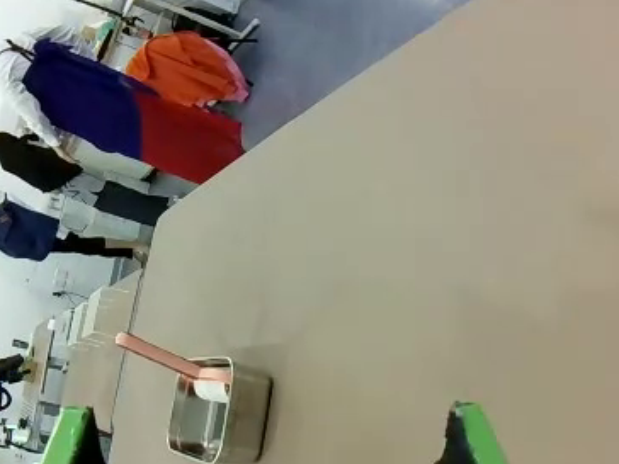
Query: Could you estimate how far pixel <43, 51> is from the camera (m)?
Result: 2.26m.
Query: Now determine: pixel <267, 405> or pixel <436, 7>, which is farther from the camera?
Result: Pixel <436, 7>.
Query: How far off is pixel <220, 347> from whoever took this picture (m)?
Result: 0.85m.
Query: Measure how far pixel <259, 75> and pixel <220, 347> are from each other. I need it in m.
Result: 2.97m.
Query: which one is more distant pixel <53, 45> or pixel <259, 75>
Result: Pixel <259, 75>.
Query: Does pixel <41, 303> fall at a range of less than 3.4m from the camera? Return a boolean.
Result: False
Query: What's the length of the vector from pixel <41, 303> to pixel <43, 51> (m)?
Result: 2.75m.
